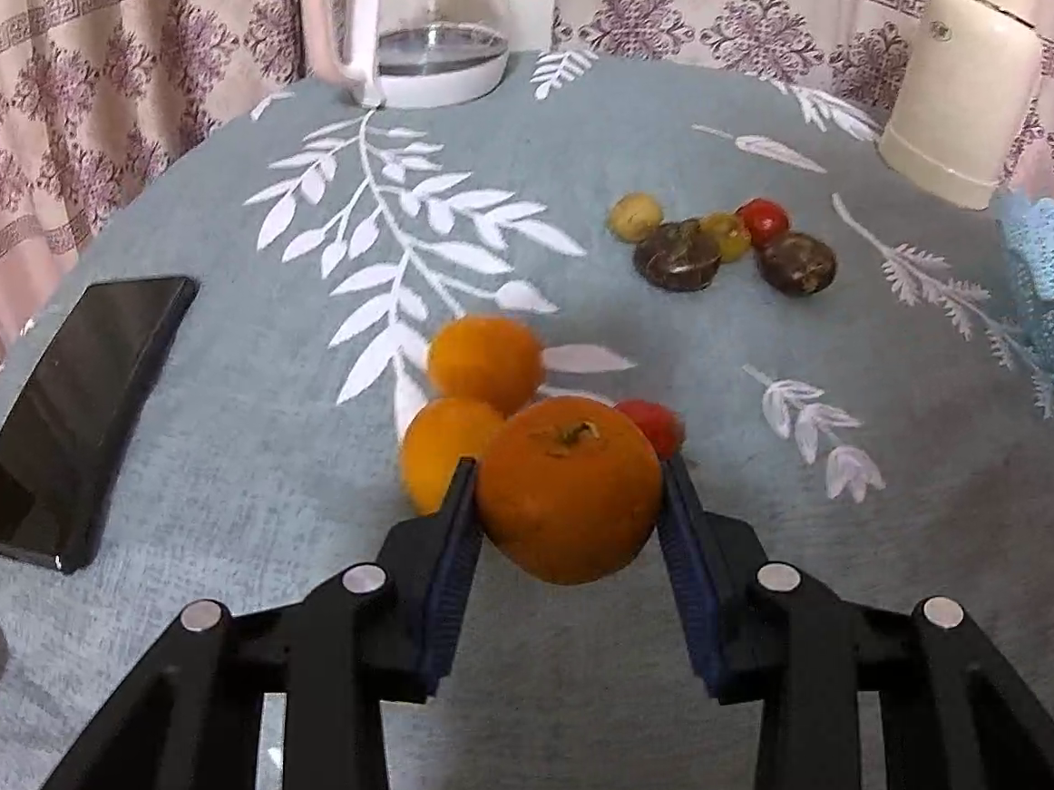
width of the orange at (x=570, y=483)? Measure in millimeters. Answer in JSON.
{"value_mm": 36}

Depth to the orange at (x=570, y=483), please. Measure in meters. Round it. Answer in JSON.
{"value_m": 0.10}

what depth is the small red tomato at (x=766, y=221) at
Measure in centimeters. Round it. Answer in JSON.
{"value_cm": 29}

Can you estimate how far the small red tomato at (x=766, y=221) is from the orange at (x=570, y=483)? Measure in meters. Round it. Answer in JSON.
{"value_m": 0.24}

